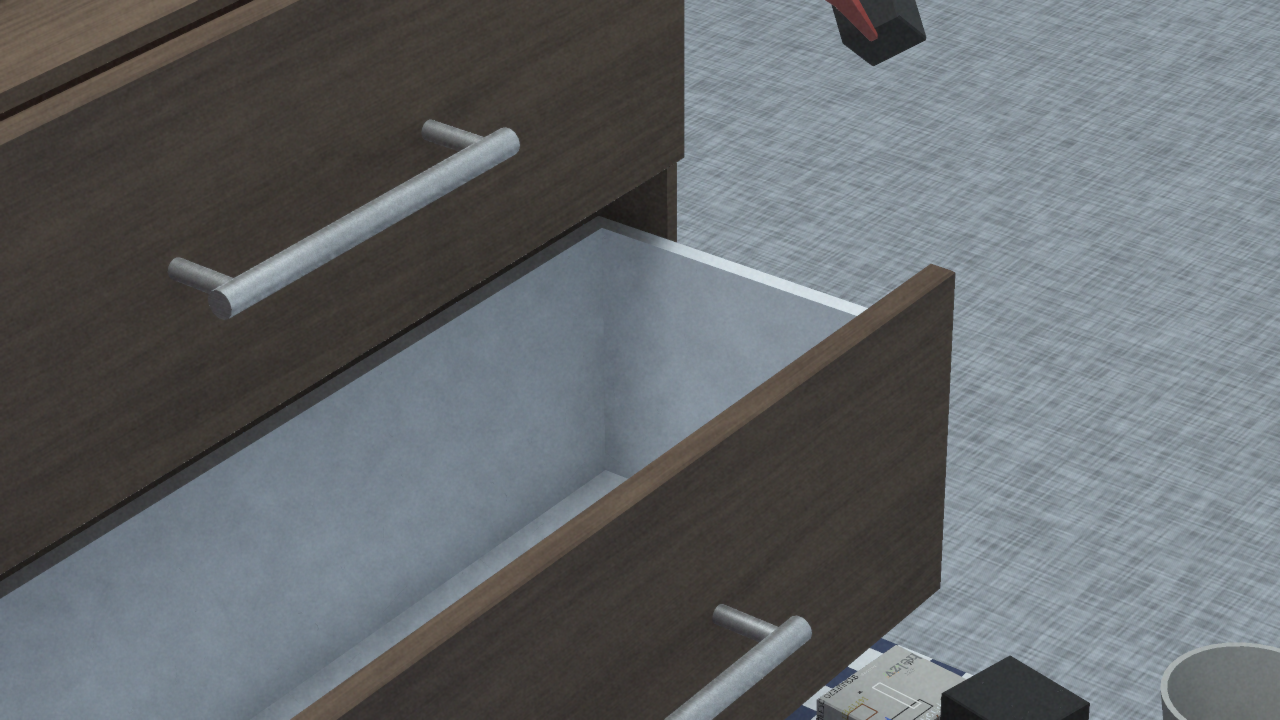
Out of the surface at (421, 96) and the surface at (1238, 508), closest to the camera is the surface at (421, 96).
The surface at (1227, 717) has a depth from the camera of 1.49m.
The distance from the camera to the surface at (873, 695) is 1.54m.
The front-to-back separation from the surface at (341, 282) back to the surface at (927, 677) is 0.37m.
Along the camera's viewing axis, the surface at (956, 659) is 3.07m out.
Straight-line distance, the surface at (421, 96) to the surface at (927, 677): 0.49m.
